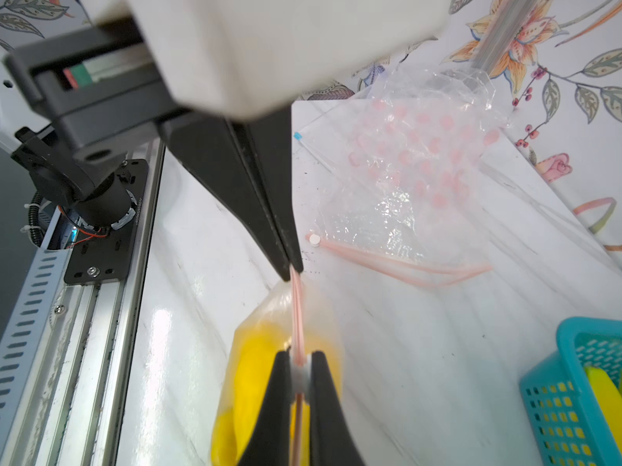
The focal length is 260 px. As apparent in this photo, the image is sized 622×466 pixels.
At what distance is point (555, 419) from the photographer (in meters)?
0.273

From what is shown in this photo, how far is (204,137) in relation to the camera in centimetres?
7.8

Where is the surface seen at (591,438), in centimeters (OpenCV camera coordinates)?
(22.0, 15.1, 22.4)

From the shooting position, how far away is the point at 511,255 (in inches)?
16.48

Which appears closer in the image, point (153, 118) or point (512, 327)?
point (153, 118)

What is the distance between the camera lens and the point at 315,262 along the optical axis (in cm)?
37.1

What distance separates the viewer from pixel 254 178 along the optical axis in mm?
92

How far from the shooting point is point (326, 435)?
6.2 centimetres

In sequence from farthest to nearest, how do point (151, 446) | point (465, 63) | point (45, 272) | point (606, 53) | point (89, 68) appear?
point (465, 63), point (606, 53), point (45, 272), point (151, 446), point (89, 68)

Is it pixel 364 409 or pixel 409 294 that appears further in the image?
pixel 409 294

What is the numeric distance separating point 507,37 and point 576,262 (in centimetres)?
46.2

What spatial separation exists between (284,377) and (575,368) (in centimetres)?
28.7

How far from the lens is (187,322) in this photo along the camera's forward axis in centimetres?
31.0

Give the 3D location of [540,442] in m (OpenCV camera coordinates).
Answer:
(0.238, 0.203, 0.293)

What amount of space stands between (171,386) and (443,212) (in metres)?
0.448

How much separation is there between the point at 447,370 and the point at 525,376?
0.267 ft

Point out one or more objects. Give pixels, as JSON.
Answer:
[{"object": "pink zip strip", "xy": [297, 307]}]

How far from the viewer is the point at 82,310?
30.2 centimetres
